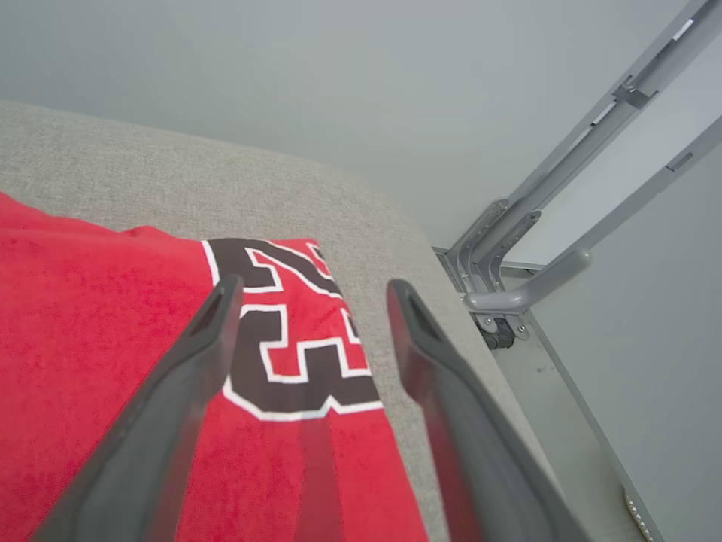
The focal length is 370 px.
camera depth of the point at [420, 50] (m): 0.518
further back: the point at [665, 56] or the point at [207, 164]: point at [665, 56]
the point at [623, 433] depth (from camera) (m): 0.501
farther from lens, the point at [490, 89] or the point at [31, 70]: point at [490, 89]
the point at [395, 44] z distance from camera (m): 0.504
